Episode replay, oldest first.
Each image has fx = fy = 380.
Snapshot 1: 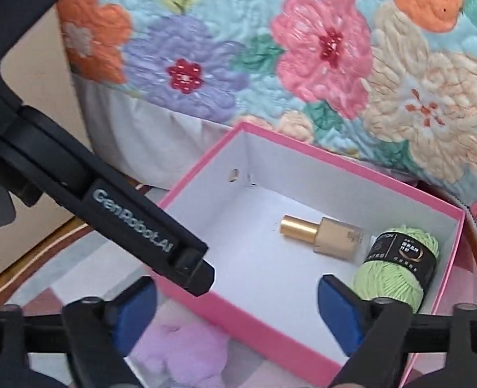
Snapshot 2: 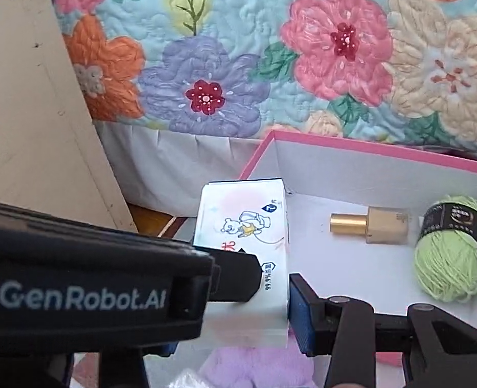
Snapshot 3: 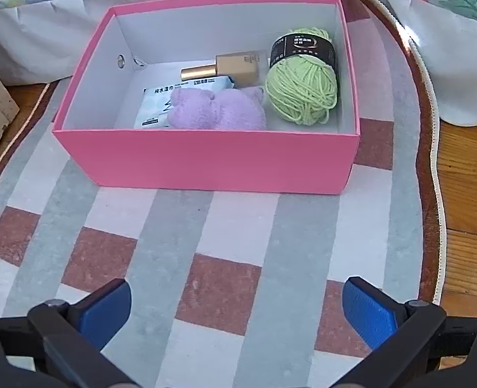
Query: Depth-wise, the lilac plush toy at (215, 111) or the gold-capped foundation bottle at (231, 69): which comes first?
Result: the lilac plush toy
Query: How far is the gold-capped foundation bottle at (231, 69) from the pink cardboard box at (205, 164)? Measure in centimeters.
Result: roughly 15.2 centimeters
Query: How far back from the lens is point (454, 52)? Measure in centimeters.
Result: roughly 35.5 centimeters
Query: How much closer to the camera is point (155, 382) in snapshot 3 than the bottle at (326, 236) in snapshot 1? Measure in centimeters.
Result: 12.2 centimeters
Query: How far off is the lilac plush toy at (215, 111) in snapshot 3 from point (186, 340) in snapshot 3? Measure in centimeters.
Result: roughly 22.4 centimeters
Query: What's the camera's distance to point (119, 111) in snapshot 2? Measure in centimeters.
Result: roughly 50.7 centimeters
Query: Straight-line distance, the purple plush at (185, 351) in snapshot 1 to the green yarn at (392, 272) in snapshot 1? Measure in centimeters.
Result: roughly 22.0 centimeters
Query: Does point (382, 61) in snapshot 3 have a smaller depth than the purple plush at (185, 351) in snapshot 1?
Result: no
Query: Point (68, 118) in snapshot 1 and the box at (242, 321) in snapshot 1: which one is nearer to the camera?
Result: the box at (242, 321) in snapshot 1
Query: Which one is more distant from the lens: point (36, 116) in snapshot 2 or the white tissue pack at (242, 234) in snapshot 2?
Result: point (36, 116) in snapshot 2
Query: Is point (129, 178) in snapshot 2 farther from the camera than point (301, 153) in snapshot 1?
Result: yes
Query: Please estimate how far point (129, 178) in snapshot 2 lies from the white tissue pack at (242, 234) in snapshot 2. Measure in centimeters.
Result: roughly 45.5 centimeters
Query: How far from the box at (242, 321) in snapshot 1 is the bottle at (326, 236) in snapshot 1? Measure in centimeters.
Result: roughly 16.4 centimeters
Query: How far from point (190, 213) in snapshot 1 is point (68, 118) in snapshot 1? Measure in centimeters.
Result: roughly 20.7 centimeters
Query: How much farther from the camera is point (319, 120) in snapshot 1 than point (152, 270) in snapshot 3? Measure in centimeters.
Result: 6.9 centimeters
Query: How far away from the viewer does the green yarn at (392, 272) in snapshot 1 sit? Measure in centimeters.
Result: roughly 35.3 centimeters
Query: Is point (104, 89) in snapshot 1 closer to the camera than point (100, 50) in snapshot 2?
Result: no
